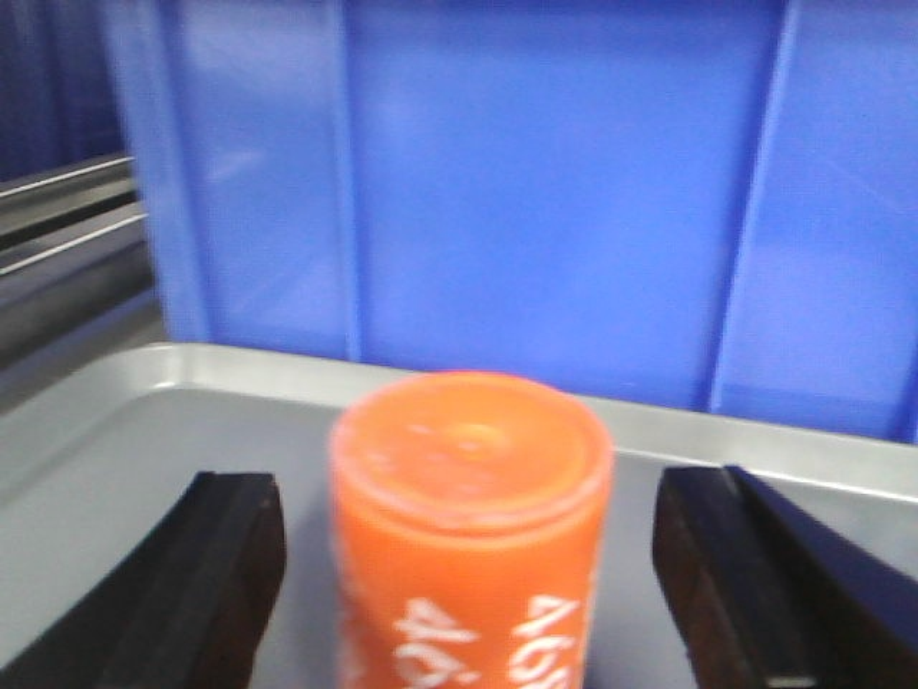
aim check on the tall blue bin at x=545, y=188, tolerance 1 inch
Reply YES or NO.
NO
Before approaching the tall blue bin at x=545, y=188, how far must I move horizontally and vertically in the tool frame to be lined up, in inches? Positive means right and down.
[1.2, -1.0]
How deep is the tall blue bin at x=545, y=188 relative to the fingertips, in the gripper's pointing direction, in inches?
5.5
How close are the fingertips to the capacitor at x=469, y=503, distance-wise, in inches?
0.7
